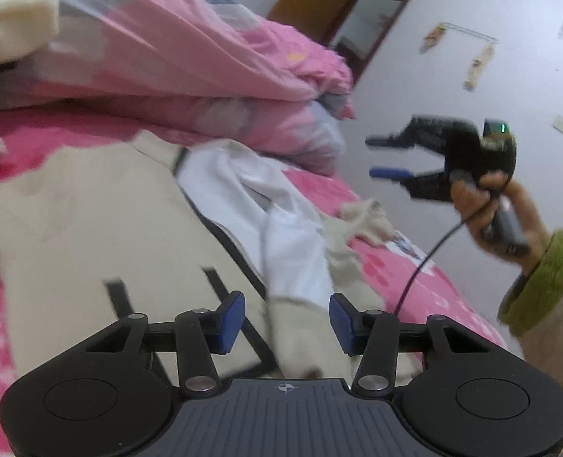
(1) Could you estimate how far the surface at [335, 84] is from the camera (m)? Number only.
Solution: 0.861
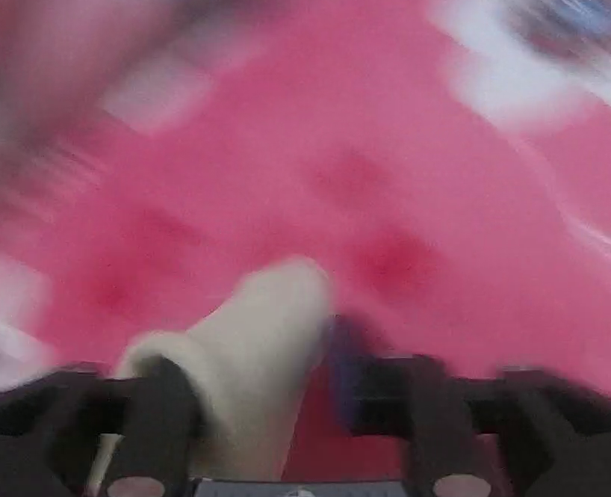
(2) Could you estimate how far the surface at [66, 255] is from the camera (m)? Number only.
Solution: 0.449
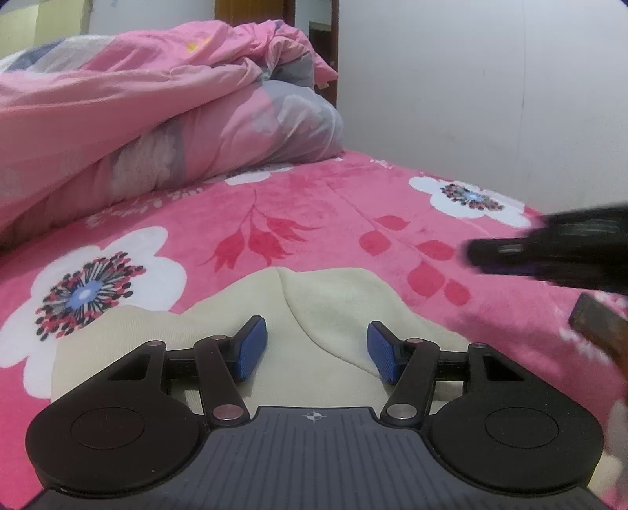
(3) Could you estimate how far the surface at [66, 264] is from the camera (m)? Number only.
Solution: 0.280
